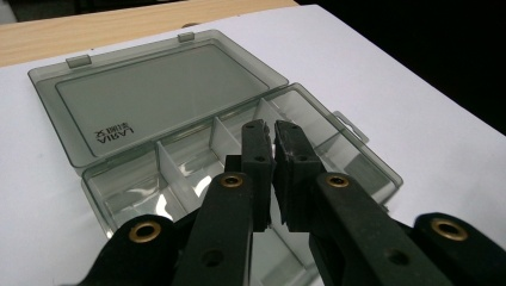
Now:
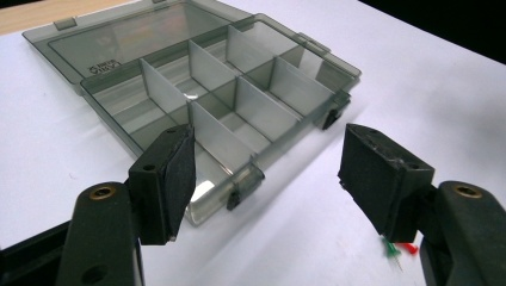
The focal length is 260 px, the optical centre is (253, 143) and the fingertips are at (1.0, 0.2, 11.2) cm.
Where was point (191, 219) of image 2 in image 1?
out of view
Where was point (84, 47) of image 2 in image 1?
[95, 97]
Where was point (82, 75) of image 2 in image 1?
[88, 144]
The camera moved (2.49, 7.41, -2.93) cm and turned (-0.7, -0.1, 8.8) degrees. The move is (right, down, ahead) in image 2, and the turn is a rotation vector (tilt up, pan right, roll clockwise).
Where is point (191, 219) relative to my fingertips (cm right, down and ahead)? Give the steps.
Match in image 1: out of view, so can't triangulate
Depth by eye ≈ 16.3 cm
Right of the camera = (x - centre x) · depth / focal length = (191 - 253) · 16.3 / 260 = -3.9 cm
Down from the camera = (y - centre y) · depth / focal length = (219 - 143) · 16.3 / 260 = 4.8 cm
From the fingertips = (right, down, depth) - fingertips = (-3.9, 4.8, 16.3) - (1.0, 0.2, 11.2) = (-4.9, 4.6, 5.1) cm
Is that point where the fingertips would close? no
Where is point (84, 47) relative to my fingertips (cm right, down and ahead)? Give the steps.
Match in image 1: (95, 97)
Lens distortion: small
With the camera's turn undone = (95, 97) rotated by (0.7, 0.1, -8.8) degrees = (90, 119)
Shift in y = 119 - 47 = 72 px
Pixels from centre = 119 - 143 = -24 px
Depth = (focal length · move down - pixels from centre · move ahead) / shift = (260 · 7.41 - (-24) · (-2.93)) / 72 = (1926.6 - 70.32) / 72 = 1856.28 / 72 = 25.8 cm
Right of the camera ≈ -17.0 cm
Down from the camera ≈ -9.7 cm
From the fingertips = (right, down, depth) - fingertips = (-17.0, -9.7, 25.8) - (1.0, 0.2, 11.2) = (-18.0, -9.9, 14.6) cm
Is that point where the fingertips would close? no
